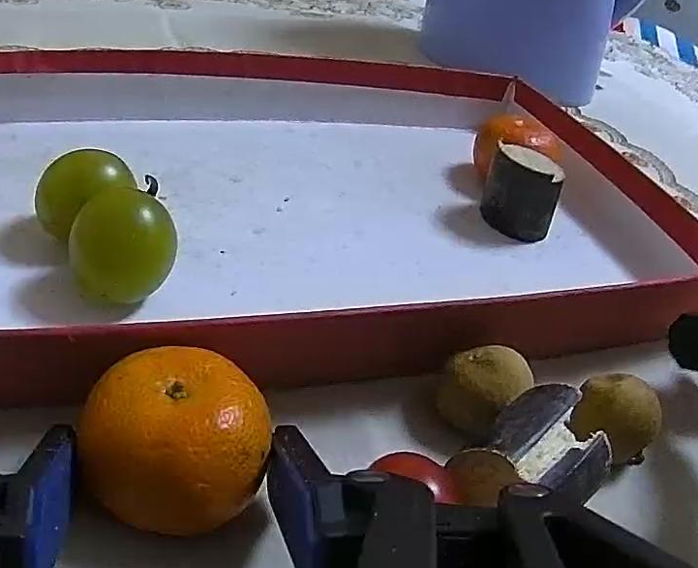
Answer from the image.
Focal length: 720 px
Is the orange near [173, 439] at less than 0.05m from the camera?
Nope.
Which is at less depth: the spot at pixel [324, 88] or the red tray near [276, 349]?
The red tray near [276, 349] is closer.
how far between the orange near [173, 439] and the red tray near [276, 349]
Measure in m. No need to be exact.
Roughly 0.06m in a straight line.
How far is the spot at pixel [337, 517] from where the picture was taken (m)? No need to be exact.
Somewhere near 0.11m.
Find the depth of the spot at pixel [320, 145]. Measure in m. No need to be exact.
Close to 0.35m.
